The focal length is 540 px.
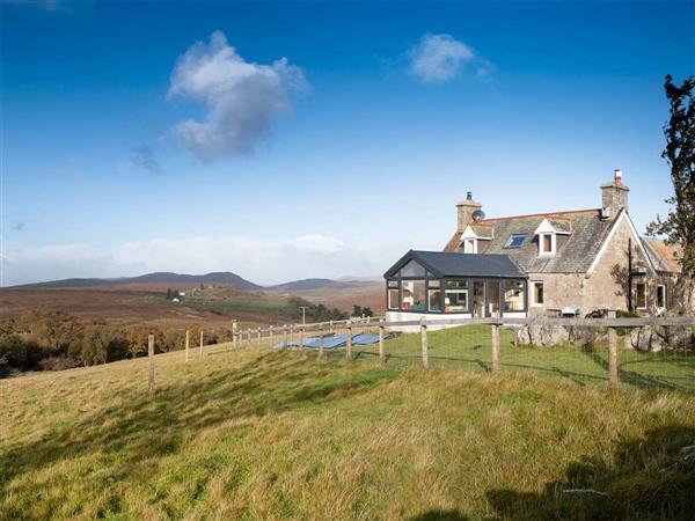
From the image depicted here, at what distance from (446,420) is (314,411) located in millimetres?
2873

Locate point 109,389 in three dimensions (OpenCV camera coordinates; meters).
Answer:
(-8.36, 4.53, 18.91)

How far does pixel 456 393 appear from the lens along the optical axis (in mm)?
10742

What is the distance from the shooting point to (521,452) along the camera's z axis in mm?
7594

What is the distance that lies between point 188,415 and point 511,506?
27.8 feet

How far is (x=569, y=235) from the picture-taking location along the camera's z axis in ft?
103

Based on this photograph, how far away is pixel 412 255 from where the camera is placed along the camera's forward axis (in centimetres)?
3014

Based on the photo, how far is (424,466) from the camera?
24.3ft

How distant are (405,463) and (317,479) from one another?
1309 millimetres

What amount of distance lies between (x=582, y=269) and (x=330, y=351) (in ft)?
48.6

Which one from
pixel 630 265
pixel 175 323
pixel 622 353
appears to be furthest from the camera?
pixel 175 323

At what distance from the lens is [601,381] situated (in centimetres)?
1154

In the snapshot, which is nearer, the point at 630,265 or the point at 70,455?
the point at 70,455

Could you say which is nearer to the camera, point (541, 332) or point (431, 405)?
point (431, 405)

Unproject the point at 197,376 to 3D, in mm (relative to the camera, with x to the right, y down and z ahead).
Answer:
(-5391, 4184, 19359)

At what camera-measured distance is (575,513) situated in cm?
567

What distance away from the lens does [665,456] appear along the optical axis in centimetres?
646

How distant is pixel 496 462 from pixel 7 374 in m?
47.1

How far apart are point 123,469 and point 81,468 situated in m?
0.91

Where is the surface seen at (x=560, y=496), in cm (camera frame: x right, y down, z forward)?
(241, 267, 610)

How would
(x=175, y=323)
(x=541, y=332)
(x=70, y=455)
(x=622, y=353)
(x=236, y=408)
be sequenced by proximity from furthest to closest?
(x=175, y=323)
(x=541, y=332)
(x=622, y=353)
(x=236, y=408)
(x=70, y=455)

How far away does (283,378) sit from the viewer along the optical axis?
1603 centimetres
